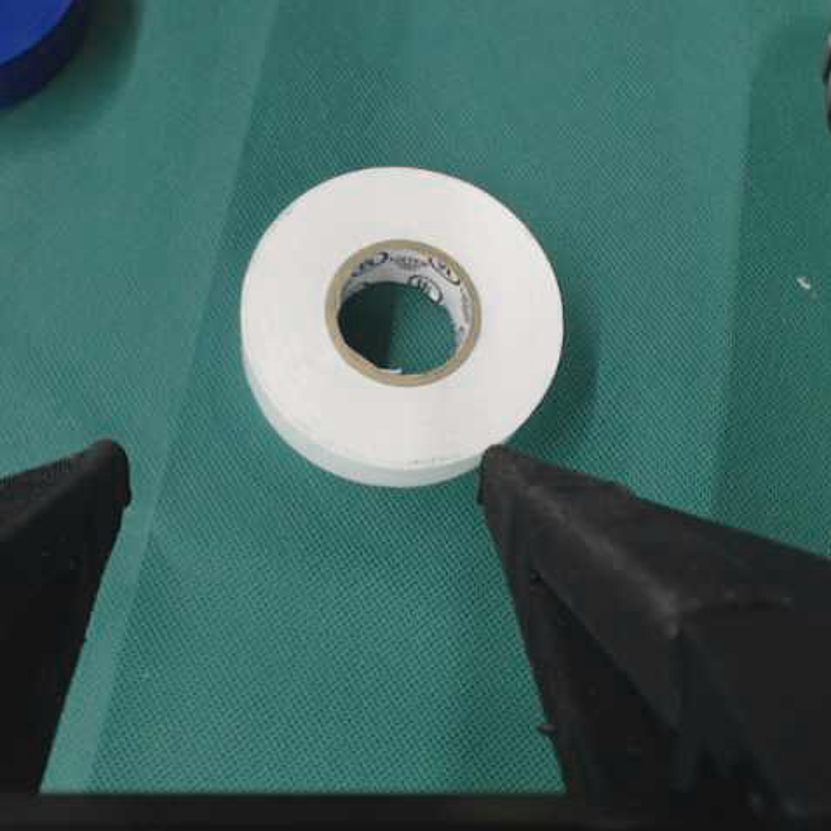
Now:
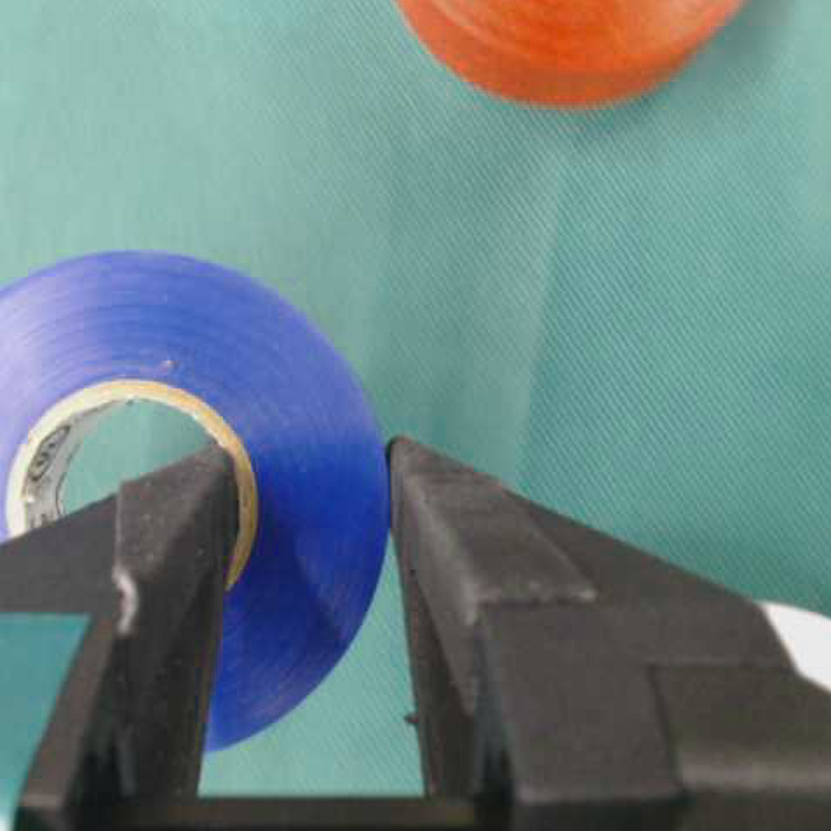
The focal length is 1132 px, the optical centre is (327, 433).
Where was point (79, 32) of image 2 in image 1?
out of view
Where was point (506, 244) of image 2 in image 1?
out of view
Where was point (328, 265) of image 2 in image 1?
out of view
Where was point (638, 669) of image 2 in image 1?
on the gripper
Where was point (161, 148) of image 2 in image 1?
out of view
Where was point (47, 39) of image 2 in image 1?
out of view
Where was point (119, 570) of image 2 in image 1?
on the gripper
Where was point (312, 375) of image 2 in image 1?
out of view
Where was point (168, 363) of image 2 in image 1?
out of view
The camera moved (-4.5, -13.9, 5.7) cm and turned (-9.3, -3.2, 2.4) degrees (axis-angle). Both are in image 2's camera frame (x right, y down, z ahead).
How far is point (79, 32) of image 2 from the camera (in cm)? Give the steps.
Same point in image 1: out of view, so can't triangulate
Estimated depth ≈ 23.3 cm
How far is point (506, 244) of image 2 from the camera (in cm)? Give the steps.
Same point in image 1: out of view, so can't triangulate
Estimated depth ≈ 22.9 cm
